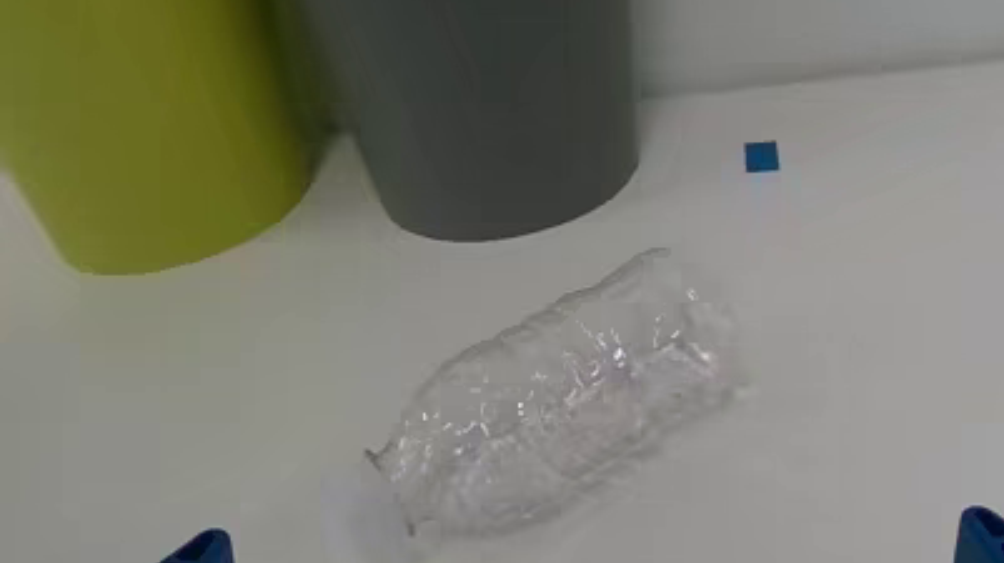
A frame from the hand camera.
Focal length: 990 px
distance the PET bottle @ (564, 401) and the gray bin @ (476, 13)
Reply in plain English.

They're about 19.7 cm apart.

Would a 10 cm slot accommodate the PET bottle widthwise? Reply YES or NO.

YES

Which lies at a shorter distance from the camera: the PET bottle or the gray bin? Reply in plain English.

Closer: the PET bottle

